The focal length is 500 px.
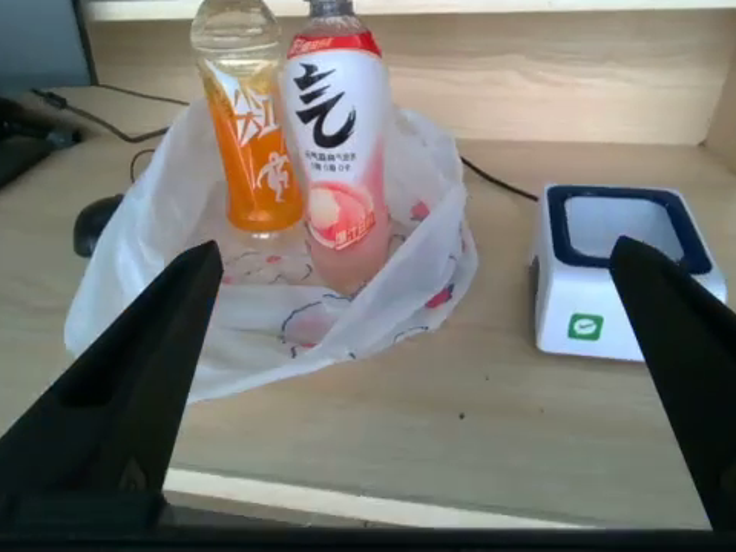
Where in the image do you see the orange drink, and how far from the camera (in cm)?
[243, 138], 40.4 cm

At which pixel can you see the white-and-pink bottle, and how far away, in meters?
(336, 138), 0.326 meters

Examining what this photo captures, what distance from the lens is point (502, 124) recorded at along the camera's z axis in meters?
0.651

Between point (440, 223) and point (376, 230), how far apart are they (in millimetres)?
53

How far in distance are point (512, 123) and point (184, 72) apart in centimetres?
44.0

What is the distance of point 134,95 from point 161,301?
2.378 feet

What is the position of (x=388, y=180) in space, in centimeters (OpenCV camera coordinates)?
(2.1, -9.3, 49.6)

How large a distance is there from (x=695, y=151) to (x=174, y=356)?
0.679 meters

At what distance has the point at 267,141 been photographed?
413mm

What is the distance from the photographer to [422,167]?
18.49 inches

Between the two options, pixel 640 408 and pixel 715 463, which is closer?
pixel 715 463

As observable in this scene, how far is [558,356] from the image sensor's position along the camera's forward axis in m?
0.329

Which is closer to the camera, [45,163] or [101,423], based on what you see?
[101,423]

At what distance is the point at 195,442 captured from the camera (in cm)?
29.2

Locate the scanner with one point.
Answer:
(617,269)

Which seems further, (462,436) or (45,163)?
(45,163)

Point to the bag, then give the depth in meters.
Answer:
[400,308], 0.336 meters

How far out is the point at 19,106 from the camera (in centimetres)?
73.8

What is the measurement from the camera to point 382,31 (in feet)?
2.025

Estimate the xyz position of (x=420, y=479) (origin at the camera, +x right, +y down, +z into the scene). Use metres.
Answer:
(0.028, 0.107, 0.267)

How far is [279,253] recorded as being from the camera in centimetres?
44.9
